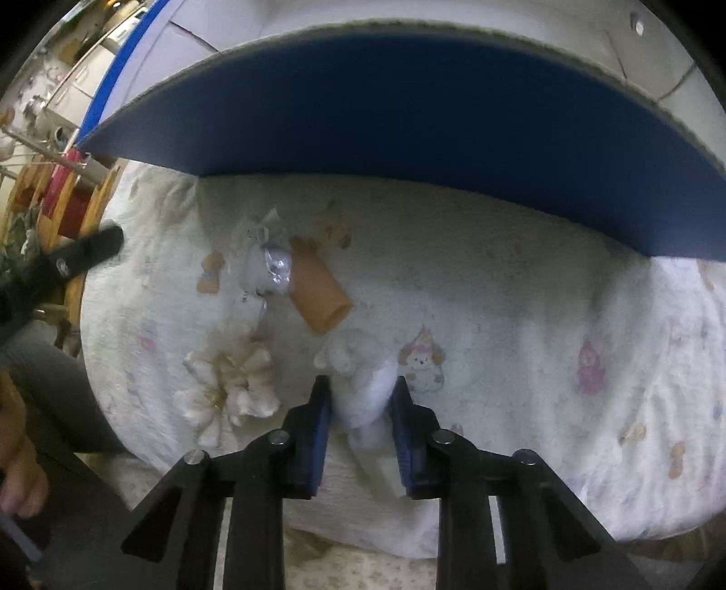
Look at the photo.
Which is closer to where the photo was taken from, the surface at (463, 376) or the surface at (350, 136)?
The surface at (350, 136)

Calculate the distance from the surface at (424, 428) to the surface at (463, 376). Roughly is fine.
5 cm

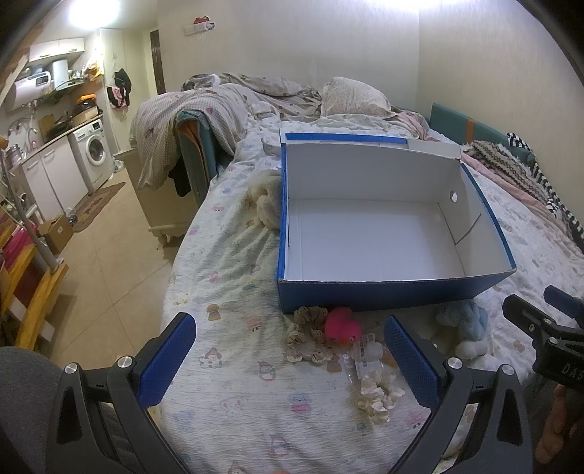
Which is closer to where the photo was taken from, the surface at (204, 124) or the surface at (478, 288)?
The surface at (478, 288)

Calculate the distance from the surface at (281, 388) to the surface at (223, 436). Roughly is fine.
9 cm

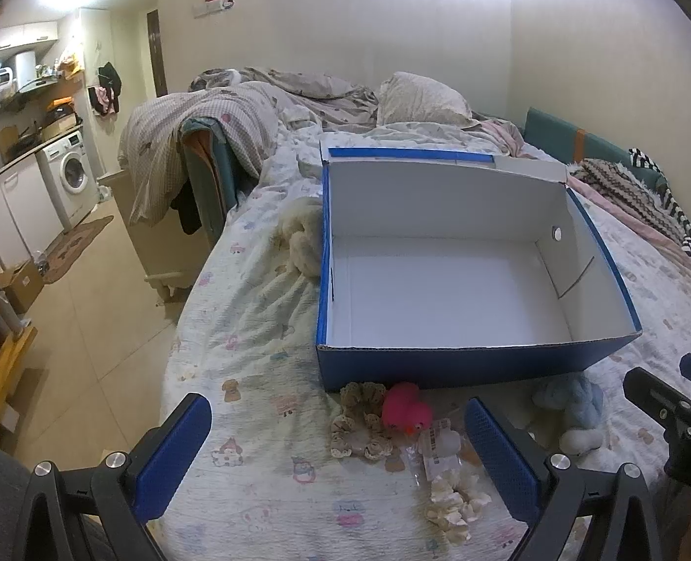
Which is closer to where the photo was taken from, the surface at (173, 447) or the surface at (428, 245)?
The surface at (173, 447)

Calculate the distance from the surface at (267, 404) to the surface at (252, 264). Roughly is fine.
22 cm

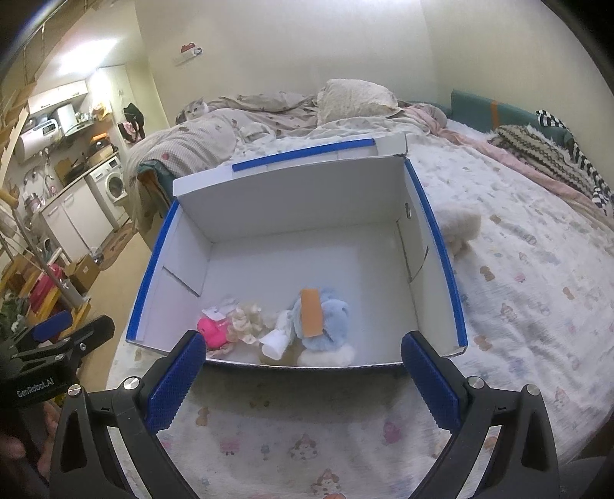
Which is closer to where the photo was taken from, the surface at (188, 223) or the surface at (439, 387)?
The surface at (439, 387)

Calculate the distance from the surface at (188, 223) to the surface at (296, 387). Roughly is fine.
29 cm

